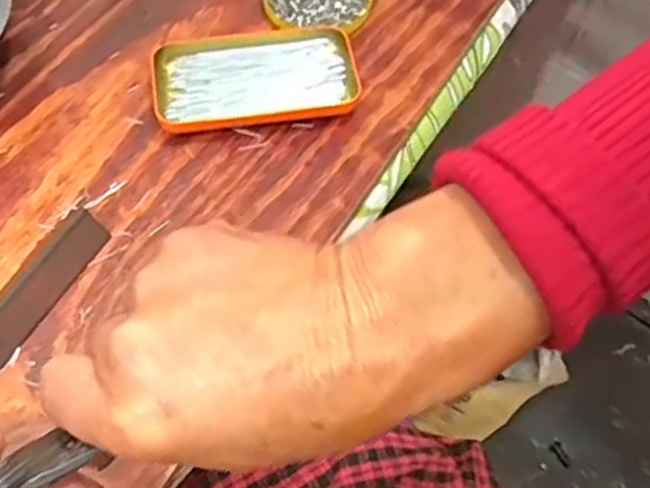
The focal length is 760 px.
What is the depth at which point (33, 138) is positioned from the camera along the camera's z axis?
1.721ft

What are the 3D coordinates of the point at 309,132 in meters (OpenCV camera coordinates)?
(-0.012, -0.079, 0.540)

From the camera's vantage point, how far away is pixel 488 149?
0.233 m

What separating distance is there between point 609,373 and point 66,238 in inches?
42.31

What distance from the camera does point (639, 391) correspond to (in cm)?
131.1

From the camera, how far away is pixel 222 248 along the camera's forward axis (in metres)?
0.232

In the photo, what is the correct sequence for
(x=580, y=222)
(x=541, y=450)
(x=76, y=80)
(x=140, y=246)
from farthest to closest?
(x=541, y=450)
(x=76, y=80)
(x=140, y=246)
(x=580, y=222)

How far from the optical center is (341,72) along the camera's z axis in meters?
0.563

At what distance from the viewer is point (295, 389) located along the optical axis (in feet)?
0.706

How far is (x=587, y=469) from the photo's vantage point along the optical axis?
4.028 ft

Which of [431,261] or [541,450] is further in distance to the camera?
[541,450]

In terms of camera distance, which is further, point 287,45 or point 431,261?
point 287,45

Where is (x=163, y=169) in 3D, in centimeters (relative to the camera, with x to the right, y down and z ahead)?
(-11.1, -5.1, 51.6)

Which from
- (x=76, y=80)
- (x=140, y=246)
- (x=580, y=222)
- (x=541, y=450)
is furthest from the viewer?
(x=541, y=450)

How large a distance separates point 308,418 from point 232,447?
0.93 inches

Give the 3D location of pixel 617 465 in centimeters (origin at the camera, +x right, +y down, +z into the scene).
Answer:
(45.3, 34.6, 124.4)

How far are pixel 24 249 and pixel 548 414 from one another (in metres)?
0.990

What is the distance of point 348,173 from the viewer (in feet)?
1.721

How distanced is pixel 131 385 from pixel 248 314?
0.129 ft

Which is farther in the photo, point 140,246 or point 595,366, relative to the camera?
point 595,366

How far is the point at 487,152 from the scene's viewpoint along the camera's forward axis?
233 mm

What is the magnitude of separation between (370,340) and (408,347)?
1.1cm

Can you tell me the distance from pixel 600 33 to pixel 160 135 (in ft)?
2.218
